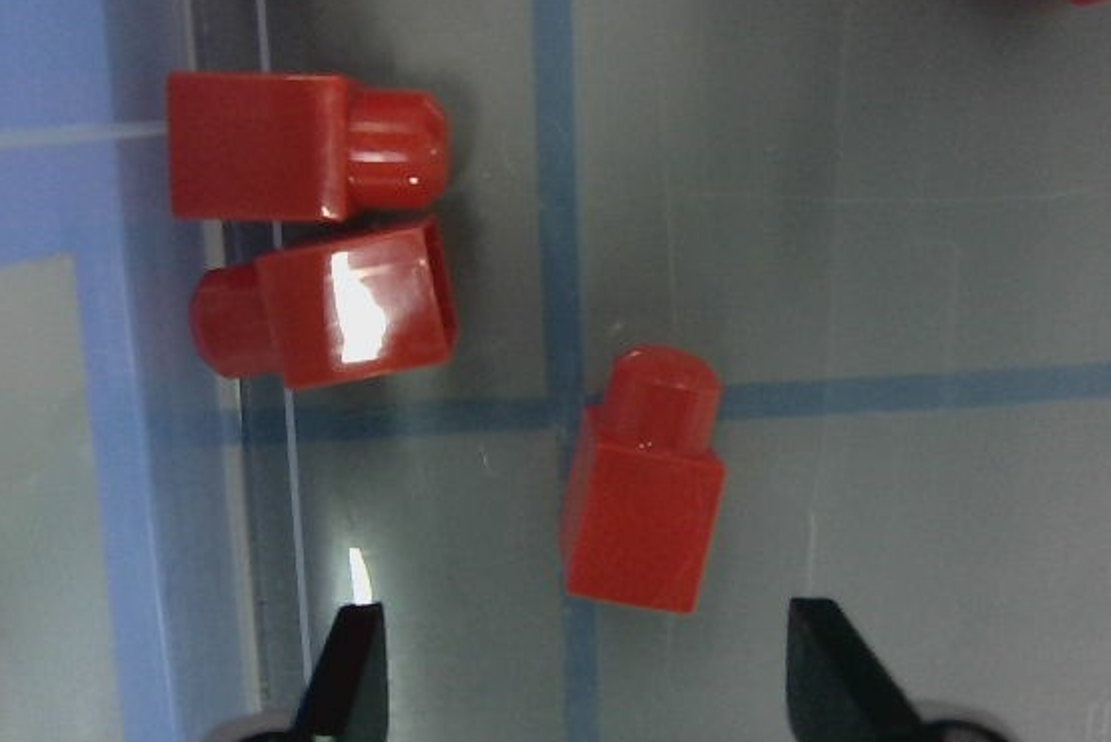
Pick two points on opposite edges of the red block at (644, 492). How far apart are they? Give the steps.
True size ≈ 6.0 cm
Edge pixels: (626, 604), (669, 346)
Apparent size = √((669 − 626)² + (604 − 346)²) = 262 px
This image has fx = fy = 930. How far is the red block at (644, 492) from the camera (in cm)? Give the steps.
Depth = focal length × true size ÷ apparent size = 930 × 6.0 ÷ 262 = 21.3 cm
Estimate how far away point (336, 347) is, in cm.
20.0
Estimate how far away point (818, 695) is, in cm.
13.6
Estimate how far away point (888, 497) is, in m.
0.253
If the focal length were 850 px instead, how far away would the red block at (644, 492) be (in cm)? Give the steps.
Depth = focal length × true size ÷ apparent size = 850 × 6.0 ÷ 262 = 19.5 cm
